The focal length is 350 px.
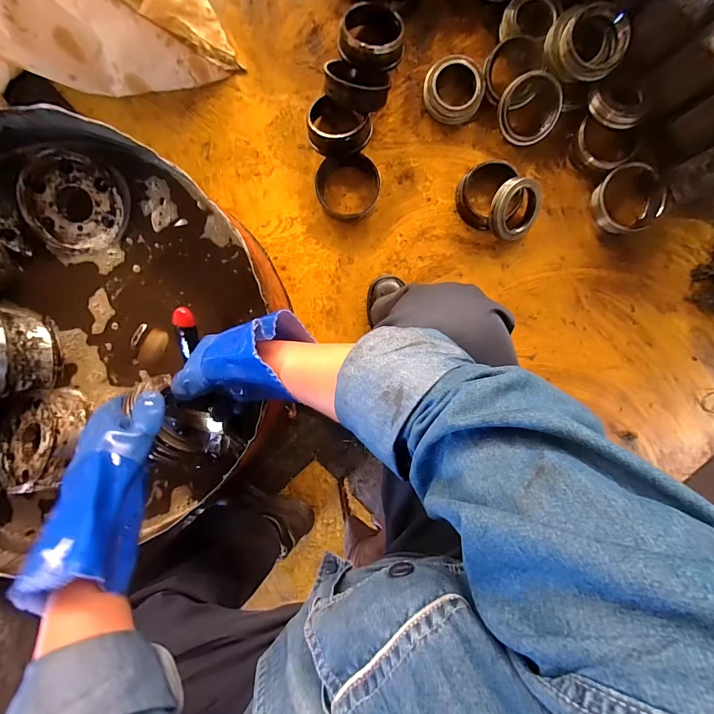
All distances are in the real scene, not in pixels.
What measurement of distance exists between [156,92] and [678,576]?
0.964 meters

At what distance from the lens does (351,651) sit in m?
0.192

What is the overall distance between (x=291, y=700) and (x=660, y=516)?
22.9 centimetres

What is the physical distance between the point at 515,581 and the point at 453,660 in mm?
50

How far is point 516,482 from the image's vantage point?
0.575ft

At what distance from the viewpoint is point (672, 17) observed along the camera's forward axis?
550 millimetres

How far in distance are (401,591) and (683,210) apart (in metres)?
0.873

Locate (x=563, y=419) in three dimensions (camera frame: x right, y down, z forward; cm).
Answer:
(10.5, 3.1, 17.9)

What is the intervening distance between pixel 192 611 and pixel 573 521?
472 millimetres

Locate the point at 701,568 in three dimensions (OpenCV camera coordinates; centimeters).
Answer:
(11.4, 7.0, 11.7)

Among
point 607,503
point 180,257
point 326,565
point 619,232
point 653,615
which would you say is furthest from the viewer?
point 619,232

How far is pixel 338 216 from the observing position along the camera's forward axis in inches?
28.41

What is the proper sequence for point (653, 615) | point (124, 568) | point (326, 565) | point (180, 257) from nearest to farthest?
point (653, 615) < point (124, 568) < point (326, 565) < point (180, 257)

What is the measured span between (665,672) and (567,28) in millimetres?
869

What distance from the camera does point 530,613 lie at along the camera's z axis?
14.7cm

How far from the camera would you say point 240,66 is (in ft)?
2.242

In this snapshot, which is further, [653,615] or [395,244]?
[395,244]

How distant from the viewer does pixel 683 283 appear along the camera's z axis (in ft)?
2.265

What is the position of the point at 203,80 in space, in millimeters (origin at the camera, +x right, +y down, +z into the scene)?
(-294, -528, 676)

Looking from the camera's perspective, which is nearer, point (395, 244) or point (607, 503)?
point (607, 503)

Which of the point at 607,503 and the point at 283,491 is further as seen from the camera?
the point at 283,491

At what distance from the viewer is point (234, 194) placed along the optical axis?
0.718 meters

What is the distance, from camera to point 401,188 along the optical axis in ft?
2.348
